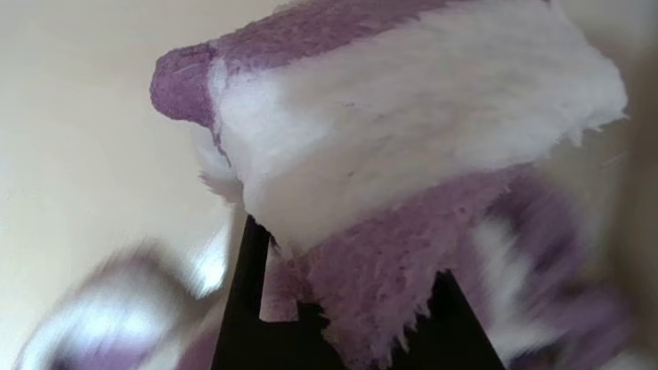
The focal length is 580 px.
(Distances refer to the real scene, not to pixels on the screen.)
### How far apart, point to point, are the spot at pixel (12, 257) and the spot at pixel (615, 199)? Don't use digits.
twenty centimetres

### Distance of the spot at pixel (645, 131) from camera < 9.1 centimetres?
no

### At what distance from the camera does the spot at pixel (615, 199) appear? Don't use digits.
nineteen centimetres

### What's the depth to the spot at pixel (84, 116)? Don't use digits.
nineteen centimetres

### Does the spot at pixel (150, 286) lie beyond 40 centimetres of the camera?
no

